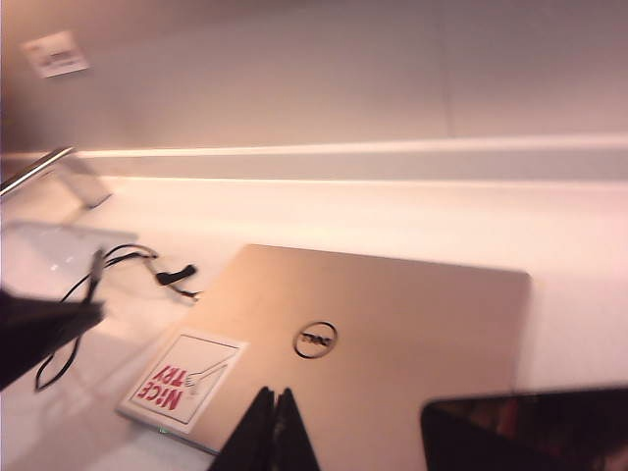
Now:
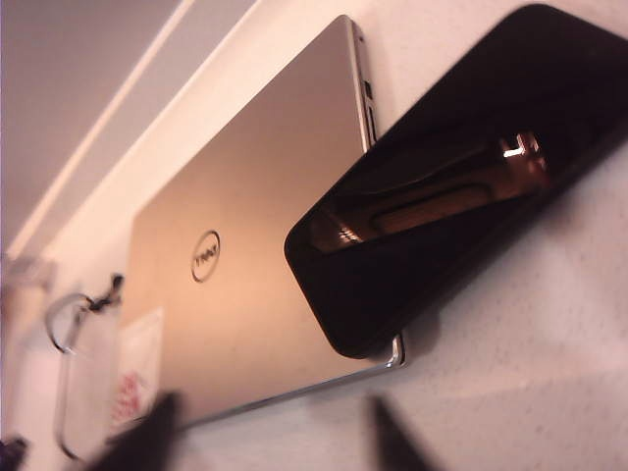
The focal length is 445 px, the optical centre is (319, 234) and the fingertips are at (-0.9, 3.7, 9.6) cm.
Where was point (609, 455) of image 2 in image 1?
out of view
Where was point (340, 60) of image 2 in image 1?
[512, 304]
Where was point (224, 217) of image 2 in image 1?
[350, 326]
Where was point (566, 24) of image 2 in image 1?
out of view
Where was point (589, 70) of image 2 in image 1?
out of view
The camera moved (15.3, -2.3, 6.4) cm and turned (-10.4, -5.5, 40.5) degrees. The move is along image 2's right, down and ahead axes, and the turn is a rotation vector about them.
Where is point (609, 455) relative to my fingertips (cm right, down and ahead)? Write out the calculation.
Same point in image 1: out of view, so can't triangulate
Estimated depth ≈ 14.0 cm
Right of the camera = (x - centre x) * depth / focal length = (609 - 319) * 14.0 / 445 = 9.1 cm
Down from the camera = (y - centre y) * depth / focal length = (455 - 234) * 14.0 / 445 = 7.0 cm
Offset = (right, down, depth) - fingertips = (9.1, 7.0, 14.0) - (-0.9, 3.7, 9.6) = (10.0, 3.3, 4.4) cm
Between the fingers? no
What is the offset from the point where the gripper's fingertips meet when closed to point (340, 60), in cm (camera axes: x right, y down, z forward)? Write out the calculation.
Same point in image 1: (512, 304)
Lens distortion: small
With the camera's turn undone = (512, 304) rotated by (10.4, 5.5, -40.5) degrees = (536, 64)
Shift in x = 536 - 340 = 196 px
Pixels from centre = 536 - 319 = 217 px
Depth = (focal length * move right - pixels from centre * move ahead) / shift = (445 * 15.3 - 217 * 6.4) / 196 = (6808.5 - 1388.8) / 196 = 5419.7 / 196 = 27.7 cm
Right of the camera = (x - centre x) * depth / focal length = (340 - 319) * 27.7 / 445 = 1.3 cm
Down from the camera = (y - centre y) * depth / focal length = (60 - 234) * 27.7 / 445 = -10.8 cm
Offset = (right, down, depth) - fingertips = (1.3, -10.8, 27.7) - (-0.9, 3.7, 9.6) = (2.2, -14.5, 18.1) cm
Between the fingers? no
